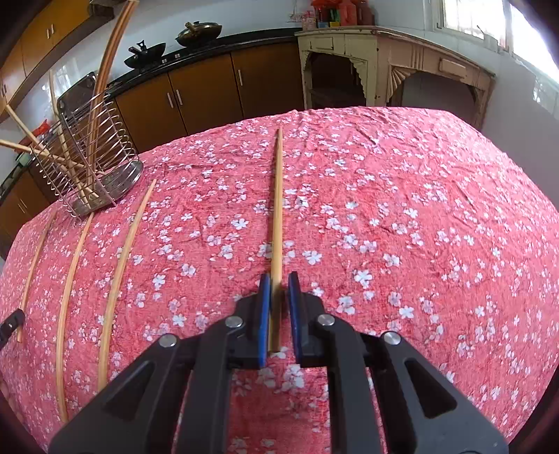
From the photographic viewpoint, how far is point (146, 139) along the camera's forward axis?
1.079m

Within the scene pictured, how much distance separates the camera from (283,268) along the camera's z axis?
13.3 centimetres

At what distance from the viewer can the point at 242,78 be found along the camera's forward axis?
99.6 cm

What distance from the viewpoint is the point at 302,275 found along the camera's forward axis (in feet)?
0.423

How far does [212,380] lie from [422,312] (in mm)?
118

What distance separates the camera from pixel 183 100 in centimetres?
98.9

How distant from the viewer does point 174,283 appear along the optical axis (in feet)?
0.434

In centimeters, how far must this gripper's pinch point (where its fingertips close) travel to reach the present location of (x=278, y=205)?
6.5

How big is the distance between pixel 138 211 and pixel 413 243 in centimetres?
24.1

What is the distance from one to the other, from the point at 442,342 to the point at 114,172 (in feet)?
1.257

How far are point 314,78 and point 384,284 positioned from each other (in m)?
1.303

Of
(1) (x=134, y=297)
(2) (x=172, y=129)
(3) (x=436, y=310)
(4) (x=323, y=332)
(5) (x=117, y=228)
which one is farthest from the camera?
(2) (x=172, y=129)

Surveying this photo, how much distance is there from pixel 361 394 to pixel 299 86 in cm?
140.3

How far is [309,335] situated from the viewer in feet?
0.244

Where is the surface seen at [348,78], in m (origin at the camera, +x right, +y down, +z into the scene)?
(0.452, -0.969, 1.092)

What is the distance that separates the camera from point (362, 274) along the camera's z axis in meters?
0.124

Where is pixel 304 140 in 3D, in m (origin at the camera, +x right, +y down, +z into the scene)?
(0.030, -0.102, 0.236)

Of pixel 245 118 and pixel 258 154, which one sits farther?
pixel 245 118

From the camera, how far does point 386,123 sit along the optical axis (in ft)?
0.876

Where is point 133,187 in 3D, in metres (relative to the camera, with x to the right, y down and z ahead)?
(-0.178, -0.050, 0.218)

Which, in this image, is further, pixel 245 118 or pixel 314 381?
pixel 245 118

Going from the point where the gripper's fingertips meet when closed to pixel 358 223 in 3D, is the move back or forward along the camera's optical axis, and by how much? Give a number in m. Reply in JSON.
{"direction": "forward", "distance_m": 0.021}

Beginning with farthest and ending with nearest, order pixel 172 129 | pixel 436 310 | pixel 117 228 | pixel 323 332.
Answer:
pixel 172 129 > pixel 117 228 > pixel 436 310 > pixel 323 332

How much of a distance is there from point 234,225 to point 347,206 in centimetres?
8.9

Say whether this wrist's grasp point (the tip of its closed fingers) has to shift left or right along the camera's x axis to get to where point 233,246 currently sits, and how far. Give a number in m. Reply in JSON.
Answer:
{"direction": "left", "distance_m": 0.033}

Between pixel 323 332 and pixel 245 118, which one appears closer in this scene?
pixel 323 332

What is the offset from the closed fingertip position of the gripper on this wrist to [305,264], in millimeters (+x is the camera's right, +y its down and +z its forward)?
(16, -14, 4)
